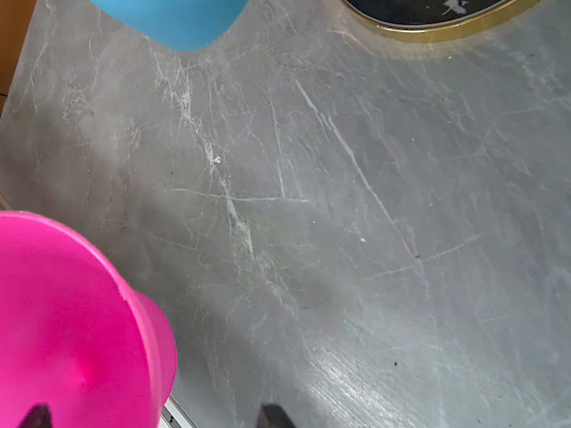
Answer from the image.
Input: Distance to the surface at (37,24) exceeds distance to the surface at (499,418) by how much? [millimetres] A rough figure will do.
Output: about 238 mm
Input: Distance to the surface at (300,5) exceeds distance to the surface at (534,55) by how much? [millimetres] A rough figure will do.
Output: about 66 mm
Input: Distance to the surface at (156,246) exceeds distance to the surface at (30,426) by how much? [millimetres] A rough figure will do.
Output: about 345 mm
Input: Checking: how far is the surface at (359,425) from my camera right now? [millimetres] A rough figure will do.
Output: about 336 mm
Input: In the actual world, the surface at (30,426) is how far from the surface at (300,5)? [millimetres] A rough figure will do.
Output: about 354 mm
Input: Judging from the image, how far is the surface at (499,418) from the surface at (37,24)? [millimetres] A rough figure will do.
Output: about 620 mm
